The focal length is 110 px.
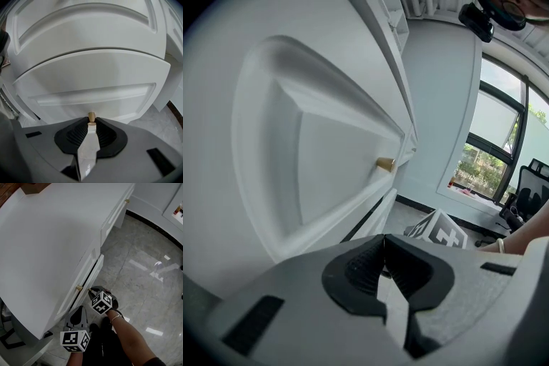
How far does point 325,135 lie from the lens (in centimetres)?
6.0

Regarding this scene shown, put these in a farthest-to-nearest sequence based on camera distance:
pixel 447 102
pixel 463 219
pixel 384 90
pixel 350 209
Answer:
pixel 463 219 > pixel 447 102 > pixel 350 209 > pixel 384 90

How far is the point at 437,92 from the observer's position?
75.9cm

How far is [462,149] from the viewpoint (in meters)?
0.82

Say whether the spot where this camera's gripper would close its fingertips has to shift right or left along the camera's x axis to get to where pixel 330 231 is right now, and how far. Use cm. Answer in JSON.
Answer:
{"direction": "left", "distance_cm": 6.0}

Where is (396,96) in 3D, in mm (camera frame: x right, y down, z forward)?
(36, -114, 114)

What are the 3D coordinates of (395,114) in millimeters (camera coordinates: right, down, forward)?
(41, -102, 139)

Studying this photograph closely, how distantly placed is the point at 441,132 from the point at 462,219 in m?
1.06

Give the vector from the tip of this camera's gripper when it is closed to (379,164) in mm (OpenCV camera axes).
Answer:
(-4, -78, 39)

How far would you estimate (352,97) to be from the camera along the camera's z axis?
0.217 feet

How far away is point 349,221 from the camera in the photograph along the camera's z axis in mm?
137

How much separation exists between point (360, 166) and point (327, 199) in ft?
0.16

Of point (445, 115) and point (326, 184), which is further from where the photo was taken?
point (445, 115)

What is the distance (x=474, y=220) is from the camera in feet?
2.93

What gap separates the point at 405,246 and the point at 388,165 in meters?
0.10

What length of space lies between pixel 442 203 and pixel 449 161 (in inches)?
19.17

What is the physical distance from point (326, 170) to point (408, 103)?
0.20 meters

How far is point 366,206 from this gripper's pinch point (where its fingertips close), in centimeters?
7.5

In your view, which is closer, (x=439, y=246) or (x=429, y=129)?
(x=439, y=246)

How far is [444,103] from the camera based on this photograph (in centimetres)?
77.2

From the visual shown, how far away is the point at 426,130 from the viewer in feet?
3.08

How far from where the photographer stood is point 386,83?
0.08m

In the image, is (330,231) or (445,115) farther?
(445,115)

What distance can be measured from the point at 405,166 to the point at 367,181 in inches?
31.32

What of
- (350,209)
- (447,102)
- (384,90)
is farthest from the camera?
(447,102)

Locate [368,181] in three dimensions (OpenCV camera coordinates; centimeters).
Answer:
(0.3, -0.2, 15.5)

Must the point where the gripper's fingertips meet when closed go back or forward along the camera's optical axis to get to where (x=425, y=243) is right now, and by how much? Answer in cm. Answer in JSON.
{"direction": "back", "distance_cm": 3.3}
